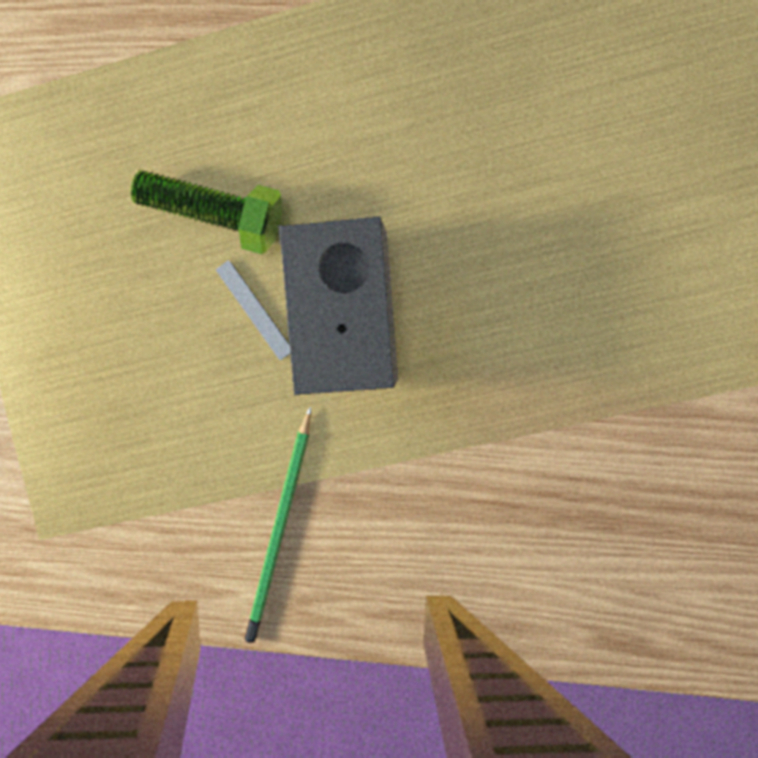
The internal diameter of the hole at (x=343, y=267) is 2.5cm.
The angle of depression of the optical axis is 84 degrees.
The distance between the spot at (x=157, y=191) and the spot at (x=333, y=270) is 11.3cm.
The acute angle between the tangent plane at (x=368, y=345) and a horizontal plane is 0 degrees.
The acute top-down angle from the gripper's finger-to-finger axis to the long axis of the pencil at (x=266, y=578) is 75 degrees.
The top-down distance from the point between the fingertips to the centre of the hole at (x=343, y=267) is 8.2cm.
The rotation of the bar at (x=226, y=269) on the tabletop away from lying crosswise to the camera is 55 degrees.
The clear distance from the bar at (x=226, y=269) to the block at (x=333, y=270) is 0.9cm.
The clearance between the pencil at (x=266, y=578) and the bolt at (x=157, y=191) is 8.9cm.
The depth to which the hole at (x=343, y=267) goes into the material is 0.8cm.
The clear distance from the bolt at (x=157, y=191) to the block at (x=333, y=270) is 1.3cm.
